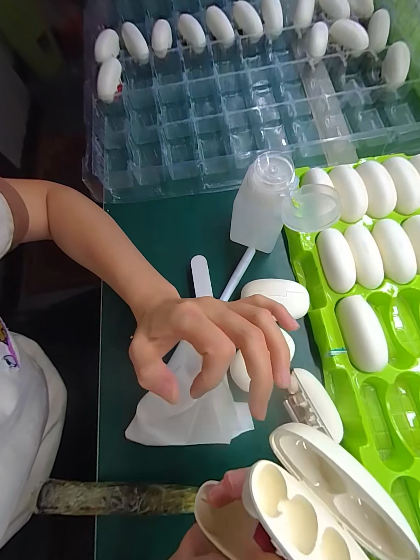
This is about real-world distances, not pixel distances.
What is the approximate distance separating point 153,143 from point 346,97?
0.856ft

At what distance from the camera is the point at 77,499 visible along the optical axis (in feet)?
0.733

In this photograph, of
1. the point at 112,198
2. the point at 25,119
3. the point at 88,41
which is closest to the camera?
the point at 112,198

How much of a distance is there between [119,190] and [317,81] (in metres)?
0.320

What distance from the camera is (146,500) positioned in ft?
0.719

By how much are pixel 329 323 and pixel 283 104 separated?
285 mm

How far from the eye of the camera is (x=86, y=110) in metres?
0.339

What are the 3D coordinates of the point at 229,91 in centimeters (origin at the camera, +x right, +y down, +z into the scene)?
(2.9, -27.8, 37.5)

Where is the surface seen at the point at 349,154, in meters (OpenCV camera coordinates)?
(0.186, -0.168, 0.341)

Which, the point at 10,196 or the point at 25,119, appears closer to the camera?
the point at 10,196

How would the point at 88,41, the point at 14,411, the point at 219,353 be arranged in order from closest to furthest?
the point at 219,353 → the point at 14,411 → the point at 88,41

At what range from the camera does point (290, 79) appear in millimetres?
375

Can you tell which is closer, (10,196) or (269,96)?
(10,196)

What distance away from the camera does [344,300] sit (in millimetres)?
250

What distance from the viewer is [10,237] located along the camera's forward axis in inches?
9.44

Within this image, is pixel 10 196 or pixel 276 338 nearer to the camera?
pixel 276 338

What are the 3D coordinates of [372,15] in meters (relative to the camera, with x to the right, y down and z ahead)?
(0.237, -0.386, 0.371)

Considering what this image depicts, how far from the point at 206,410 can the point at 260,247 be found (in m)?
0.179

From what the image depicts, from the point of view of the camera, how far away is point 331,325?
0.245 metres

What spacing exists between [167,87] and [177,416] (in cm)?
41.5

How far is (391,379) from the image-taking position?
0.747ft

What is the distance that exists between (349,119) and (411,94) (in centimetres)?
8.6

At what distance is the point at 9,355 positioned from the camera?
233 mm
